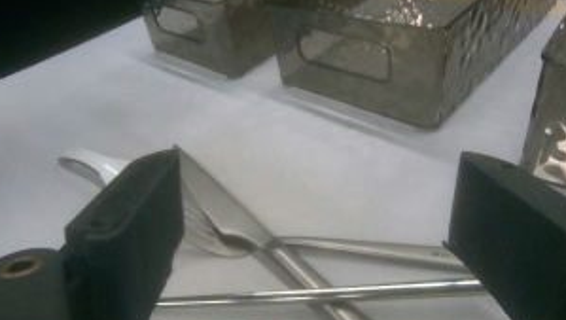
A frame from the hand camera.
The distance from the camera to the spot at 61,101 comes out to 0.419m.
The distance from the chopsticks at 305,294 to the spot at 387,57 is 0.161m.
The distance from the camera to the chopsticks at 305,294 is 0.209m.
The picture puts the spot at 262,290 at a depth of 0.215m.
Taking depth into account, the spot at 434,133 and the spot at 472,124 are 0.028m apart.
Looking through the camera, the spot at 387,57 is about 0.274m away.
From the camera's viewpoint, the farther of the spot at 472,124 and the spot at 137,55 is the spot at 137,55.
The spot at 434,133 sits 0.288m from the camera.
